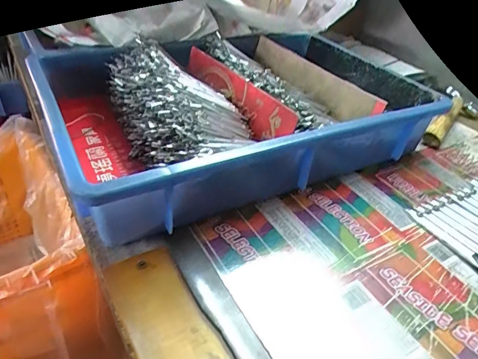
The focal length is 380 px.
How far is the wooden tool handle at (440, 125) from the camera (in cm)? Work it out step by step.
Edges: (459, 96), (428, 146)
Physical span: about 8.5 cm
Span in pixels = sqrt((459 - 428)^2 + (146 - 96)^2) = 59 px
Distance = focal length * physical span / span in pixels = 380 * 8.5 / 59 = 54.7 cm
